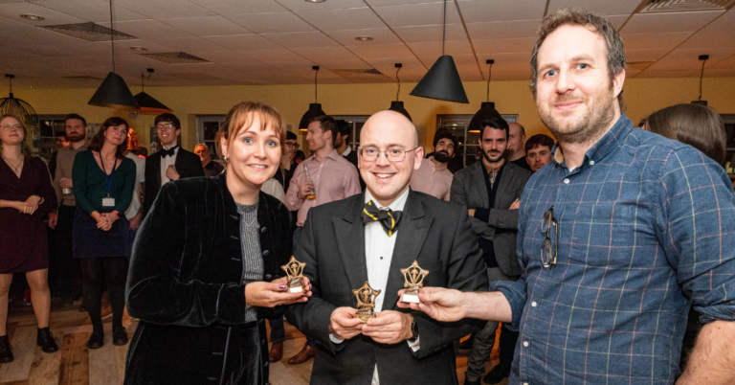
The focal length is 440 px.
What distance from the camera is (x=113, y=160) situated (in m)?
3.80

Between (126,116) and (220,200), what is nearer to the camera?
(220,200)

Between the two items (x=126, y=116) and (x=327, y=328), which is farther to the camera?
(x=126, y=116)

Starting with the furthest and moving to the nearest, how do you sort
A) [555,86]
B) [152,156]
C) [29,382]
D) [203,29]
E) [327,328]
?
[203,29] > [152,156] > [29,382] > [327,328] > [555,86]

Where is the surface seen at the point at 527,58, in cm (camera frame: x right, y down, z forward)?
(230, -192, 630)

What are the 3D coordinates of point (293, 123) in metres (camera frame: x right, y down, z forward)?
(-1.62, -1.52, 9.59)

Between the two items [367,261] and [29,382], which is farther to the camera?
[29,382]

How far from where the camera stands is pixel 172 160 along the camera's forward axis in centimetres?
419

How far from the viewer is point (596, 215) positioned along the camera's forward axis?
1.18m

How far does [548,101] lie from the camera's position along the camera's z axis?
1254mm

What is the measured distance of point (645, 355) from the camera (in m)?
1.13

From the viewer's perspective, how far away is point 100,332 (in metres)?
3.81

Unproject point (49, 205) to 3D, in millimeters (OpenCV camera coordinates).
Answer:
(-2709, 110, 3732)

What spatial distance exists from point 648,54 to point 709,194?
5995 mm

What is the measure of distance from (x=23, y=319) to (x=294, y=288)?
4.48 meters

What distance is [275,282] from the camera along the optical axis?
1.51 meters

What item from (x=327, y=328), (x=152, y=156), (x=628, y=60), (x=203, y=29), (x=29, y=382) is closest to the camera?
(x=327, y=328)

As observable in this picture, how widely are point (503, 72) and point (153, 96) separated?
7800 millimetres

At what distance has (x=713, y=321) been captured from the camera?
1.01m

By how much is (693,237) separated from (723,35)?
5.40 meters

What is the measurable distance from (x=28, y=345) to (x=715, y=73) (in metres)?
9.69

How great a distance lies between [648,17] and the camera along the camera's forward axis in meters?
4.31

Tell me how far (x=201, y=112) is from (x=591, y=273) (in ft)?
33.1
